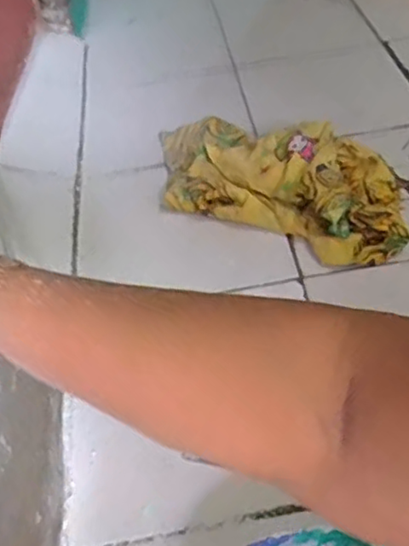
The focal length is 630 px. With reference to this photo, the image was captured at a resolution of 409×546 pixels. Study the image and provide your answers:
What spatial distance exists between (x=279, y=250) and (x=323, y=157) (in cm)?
15.6

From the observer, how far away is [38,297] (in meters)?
0.311

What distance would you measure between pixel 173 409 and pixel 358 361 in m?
0.092

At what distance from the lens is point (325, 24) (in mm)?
1456

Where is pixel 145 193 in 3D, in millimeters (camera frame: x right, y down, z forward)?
(-92, -126, 1002)

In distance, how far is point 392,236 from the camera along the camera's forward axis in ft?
2.705

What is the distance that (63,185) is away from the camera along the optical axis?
3.411 feet

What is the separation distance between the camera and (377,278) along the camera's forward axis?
81.2cm

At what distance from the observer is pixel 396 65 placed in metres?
1.231

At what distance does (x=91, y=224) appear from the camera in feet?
3.162

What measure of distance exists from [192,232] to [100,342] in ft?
2.056

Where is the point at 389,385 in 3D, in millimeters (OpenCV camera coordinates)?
(84, 50, 276)

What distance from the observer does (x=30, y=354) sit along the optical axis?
316 mm

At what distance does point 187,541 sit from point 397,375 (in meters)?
0.408

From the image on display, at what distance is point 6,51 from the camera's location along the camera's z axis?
3.653ft

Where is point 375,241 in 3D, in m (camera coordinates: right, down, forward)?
(0.231, -0.042, 0.830)

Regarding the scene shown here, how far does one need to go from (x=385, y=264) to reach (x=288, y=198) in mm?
168
